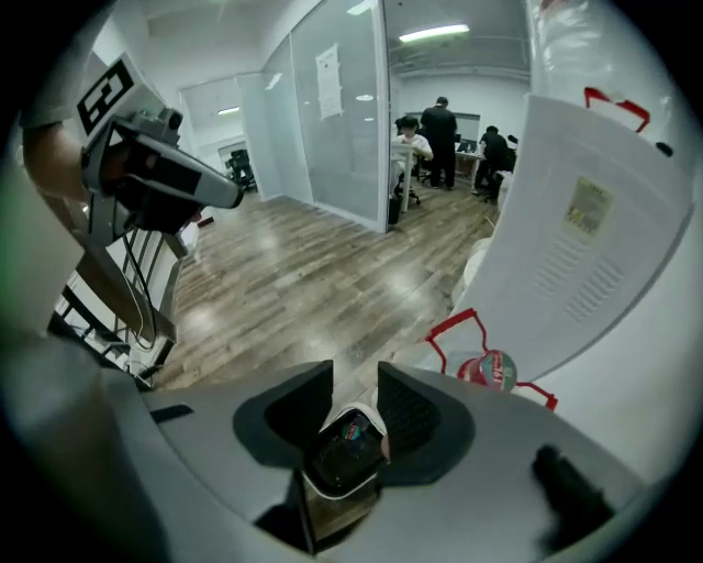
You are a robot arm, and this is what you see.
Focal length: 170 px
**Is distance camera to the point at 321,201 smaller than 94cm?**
No

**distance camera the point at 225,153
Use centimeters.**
It's roughly 345.6cm from the lens.

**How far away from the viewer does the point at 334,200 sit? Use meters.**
Somewhere near 1.820m.

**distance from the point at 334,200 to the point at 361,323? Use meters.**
1.571m

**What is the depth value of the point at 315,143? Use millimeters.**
The point at 315,143 sits about 1488mm away.

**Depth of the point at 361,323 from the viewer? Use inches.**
I'd estimate 32.3in.

